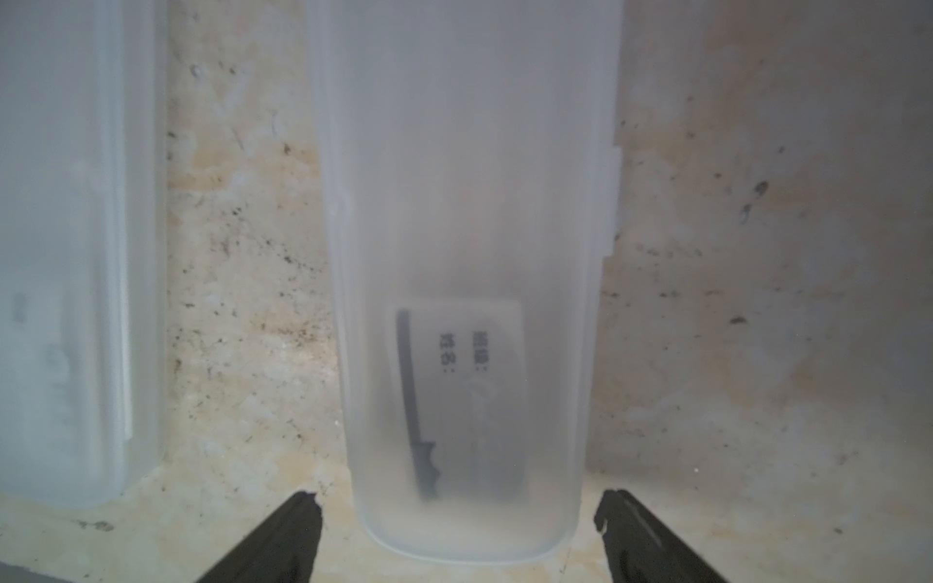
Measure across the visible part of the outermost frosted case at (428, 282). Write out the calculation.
True size: about 8.4 cm
Endpoints: (333, 282), (599, 282)
Size in pixels = 599 - 333 = 266 px
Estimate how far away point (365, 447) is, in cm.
11.6
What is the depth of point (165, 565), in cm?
14.0
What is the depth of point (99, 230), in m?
0.11
